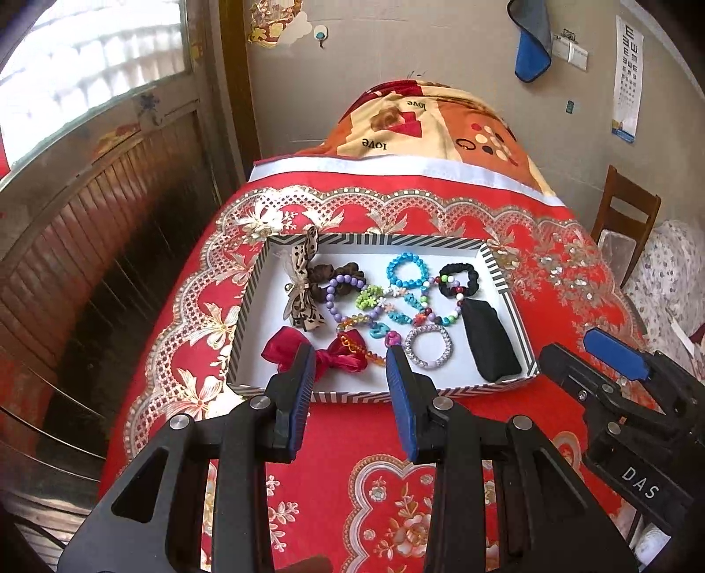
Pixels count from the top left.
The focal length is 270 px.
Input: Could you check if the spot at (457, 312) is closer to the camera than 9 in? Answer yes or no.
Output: no
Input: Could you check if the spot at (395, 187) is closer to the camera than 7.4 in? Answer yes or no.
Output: no
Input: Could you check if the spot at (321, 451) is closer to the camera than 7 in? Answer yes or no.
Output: no
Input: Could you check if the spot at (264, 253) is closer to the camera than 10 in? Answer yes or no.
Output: no
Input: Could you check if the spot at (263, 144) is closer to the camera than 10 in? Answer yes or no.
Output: no
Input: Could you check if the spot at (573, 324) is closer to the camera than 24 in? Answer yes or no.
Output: yes
